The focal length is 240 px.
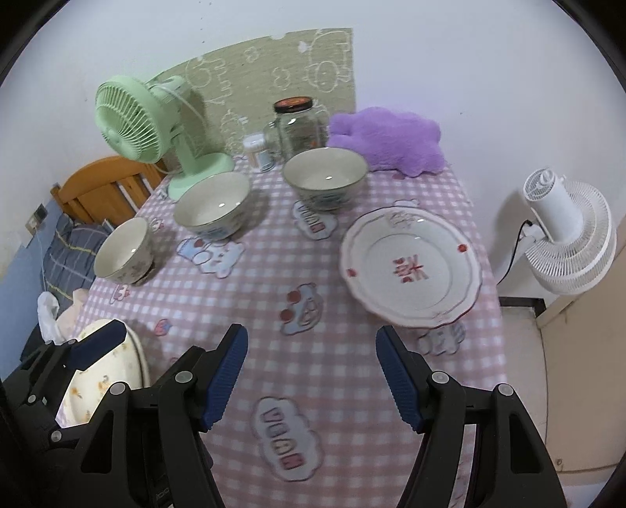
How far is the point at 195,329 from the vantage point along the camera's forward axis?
0.27 m

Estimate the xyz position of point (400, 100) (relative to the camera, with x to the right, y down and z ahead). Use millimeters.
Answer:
(178, -335, 371)

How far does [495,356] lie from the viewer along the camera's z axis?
0.20m

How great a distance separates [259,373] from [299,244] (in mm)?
181

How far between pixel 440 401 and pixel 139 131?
0.47m

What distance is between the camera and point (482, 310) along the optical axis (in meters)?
0.24

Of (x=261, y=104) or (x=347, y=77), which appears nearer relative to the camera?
(x=347, y=77)

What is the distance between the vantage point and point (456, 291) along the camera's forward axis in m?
0.24

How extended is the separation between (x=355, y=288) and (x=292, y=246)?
4.84 inches

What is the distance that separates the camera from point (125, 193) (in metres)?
0.70

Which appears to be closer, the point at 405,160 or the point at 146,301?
the point at 146,301

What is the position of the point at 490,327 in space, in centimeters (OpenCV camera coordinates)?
(21.5, 7.1, 22.5)

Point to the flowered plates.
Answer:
(102,375)

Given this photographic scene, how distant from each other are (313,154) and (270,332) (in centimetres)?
27.9

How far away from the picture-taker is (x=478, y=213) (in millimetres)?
543

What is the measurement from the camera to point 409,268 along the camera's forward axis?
0.930ft

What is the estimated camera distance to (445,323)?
0.688 ft

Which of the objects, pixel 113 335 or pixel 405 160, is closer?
pixel 113 335

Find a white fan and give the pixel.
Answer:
[567, 242]
